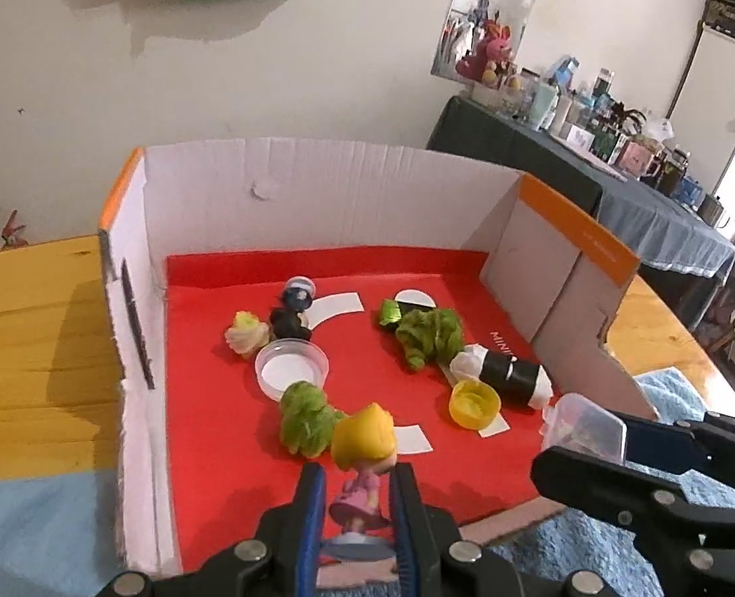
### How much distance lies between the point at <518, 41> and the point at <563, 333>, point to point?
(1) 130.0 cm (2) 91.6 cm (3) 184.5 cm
(1) 130.0 cm

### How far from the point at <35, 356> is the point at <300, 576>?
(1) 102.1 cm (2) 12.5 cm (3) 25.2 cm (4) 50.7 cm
(3) 25.2 cm

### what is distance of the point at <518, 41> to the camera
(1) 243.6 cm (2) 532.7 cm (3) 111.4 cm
(3) 111.4 cm

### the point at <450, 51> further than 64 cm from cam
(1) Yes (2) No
(1) Yes

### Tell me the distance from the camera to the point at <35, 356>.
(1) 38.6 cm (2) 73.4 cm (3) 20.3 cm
(3) 20.3 cm

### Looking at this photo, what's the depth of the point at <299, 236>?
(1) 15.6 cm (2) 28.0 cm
(2) 28.0 cm

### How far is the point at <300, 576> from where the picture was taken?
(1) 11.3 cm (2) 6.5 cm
(2) 6.5 cm

